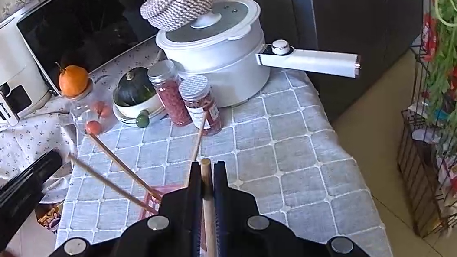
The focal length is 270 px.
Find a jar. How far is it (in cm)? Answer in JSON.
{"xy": [163, 76], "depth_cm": 52.5}
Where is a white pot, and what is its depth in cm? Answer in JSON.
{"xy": [223, 46], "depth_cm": 49.1}
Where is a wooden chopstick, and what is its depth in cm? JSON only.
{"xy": [125, 167], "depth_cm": 36.5}
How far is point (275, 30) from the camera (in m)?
0.74
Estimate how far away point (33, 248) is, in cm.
79.4
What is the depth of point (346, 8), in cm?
61.2
